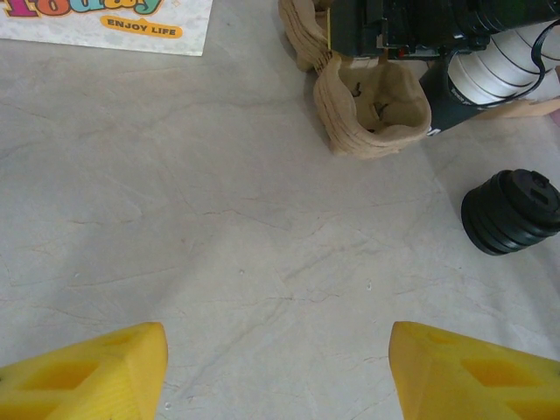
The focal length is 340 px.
Operator: What depth does the camera see the spot at (181, 297) at? Use inches. Leave out the unit.
Robot: 11.8
Operator: What depth does the camera see the spot at (91, 76) at? Use inches. Leave out the unit.
Robot: 12.9
Operator: What depth does the camera see the spot at (294, 177) at? Use inches. Leave out the unit.
Robot: 14.5
